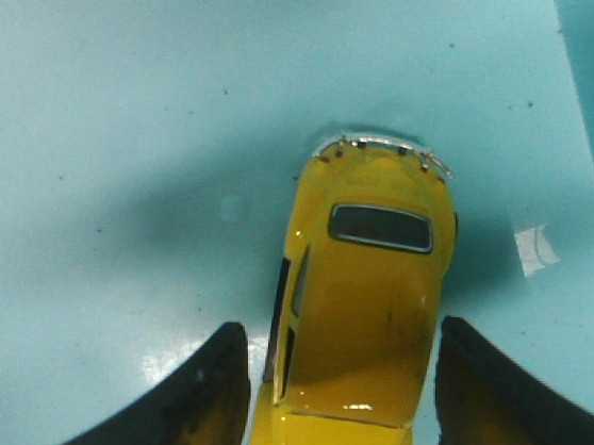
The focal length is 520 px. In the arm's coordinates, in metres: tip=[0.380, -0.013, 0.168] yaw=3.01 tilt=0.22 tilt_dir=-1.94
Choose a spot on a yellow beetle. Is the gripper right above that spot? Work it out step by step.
Yellow beetle: at (373, 233)
Spot straight below the gripper: (336, 364)
Offset right in the image ≈ 0.008 m
Offset up in the image ≈ 0.031 m
Image right, in the arm's axes = (cos(yaw), sin(yaw)) = (cos(3.01), sin(3.01)) = (-0.991, 0.131)
Image up, in the arm's axes = (-sin(yaw), cos(yaw)) = (-0.131, -0.991)
Move = offset right * image right + offset up * image up = 0.008 * (-0.991, 0.131) + 0.031 * (-0.131, -0.991) = (-0.012, -0.030) m
New position = tip + move = (0.380, -0.013) + (-0.012, -0.030) = (0.368, -0.043) m
Distance to move = sqrt((-0.012)^2 + (-0.030)^2) = 0.032 m
Lined up (within 0.02 m)? 0.032 >= 0.02, so no
